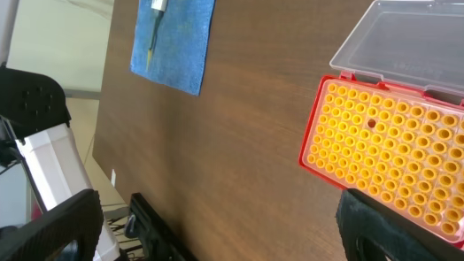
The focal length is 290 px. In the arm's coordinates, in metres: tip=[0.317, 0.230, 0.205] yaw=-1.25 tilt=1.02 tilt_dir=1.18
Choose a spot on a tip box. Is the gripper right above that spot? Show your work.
Tip box: at (406, 165)
Spot straight below the gripper: (401, 166)
Offset right in the image ≈ 0.003 m
Offset up in the image ≈ 0.001 m
Image right, in the arm's axes = (cos(yaw), sin(yaw)) = (cos(-1.25), sin(-1.25)) = (0.315, -0.949)
Image up, in the arm's axes = (-sin(yaw), cos(yaw)) = (0.949, 0.315)
Move = offset right × image right + offset up × image up = 0.003 × (0.315, -0.949) + 0.001 × (0.949, 0.315) = (0.002, -0.003) m
New position = tip + move = (0.317, 0.230) + (0.002, -0.003) = (0.319, 0.227) m
Length of the move = √(0.002² + (-0.003)²) = 0.004 m
Lined up (within 0.02 m)? 0.004 < 0.02, so yes
